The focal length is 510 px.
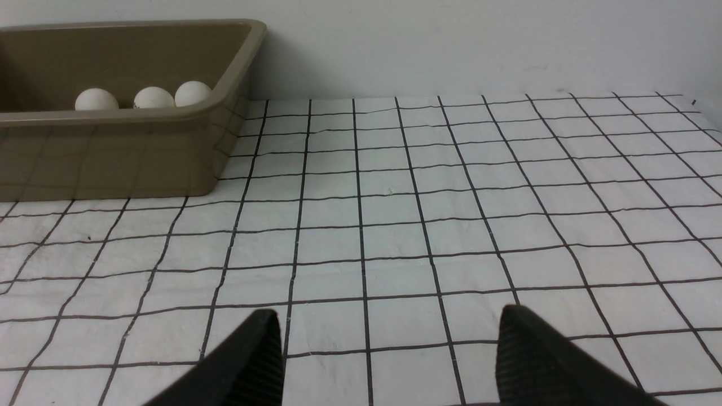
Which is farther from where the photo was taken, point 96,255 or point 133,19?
point 133,19

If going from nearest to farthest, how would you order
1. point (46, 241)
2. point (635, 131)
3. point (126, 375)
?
point (126, 375), point (46, 241), point (635, 131)

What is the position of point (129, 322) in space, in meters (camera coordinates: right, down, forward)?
(-0.142, 0.071, 0.316)

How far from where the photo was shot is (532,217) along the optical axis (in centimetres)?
40.4

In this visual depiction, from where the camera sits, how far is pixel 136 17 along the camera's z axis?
0.53 metres

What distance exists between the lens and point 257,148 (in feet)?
1.64

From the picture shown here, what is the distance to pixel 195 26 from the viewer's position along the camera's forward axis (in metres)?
0.51

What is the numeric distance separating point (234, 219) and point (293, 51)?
0.23 meters

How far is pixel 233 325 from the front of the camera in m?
0.31

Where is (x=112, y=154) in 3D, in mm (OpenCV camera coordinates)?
(-188, -40, 389)

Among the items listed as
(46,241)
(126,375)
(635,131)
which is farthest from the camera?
(635,131)

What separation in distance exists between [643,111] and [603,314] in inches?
20.89

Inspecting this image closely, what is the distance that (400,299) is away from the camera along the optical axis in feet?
1.08

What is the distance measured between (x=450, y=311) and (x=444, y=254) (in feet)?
0.18

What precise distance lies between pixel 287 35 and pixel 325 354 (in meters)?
0.37

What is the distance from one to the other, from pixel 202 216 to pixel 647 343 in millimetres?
355

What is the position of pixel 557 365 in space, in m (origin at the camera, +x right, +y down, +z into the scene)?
(0.036, 0.029, 0.093)

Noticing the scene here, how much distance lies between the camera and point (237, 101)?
0.49 metres

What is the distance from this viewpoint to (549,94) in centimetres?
59.8

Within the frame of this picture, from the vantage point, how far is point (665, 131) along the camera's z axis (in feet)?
1.73

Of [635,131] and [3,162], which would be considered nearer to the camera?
[3,162]

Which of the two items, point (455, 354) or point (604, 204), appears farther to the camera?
point (604, 204)

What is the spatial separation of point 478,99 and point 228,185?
0.31 m
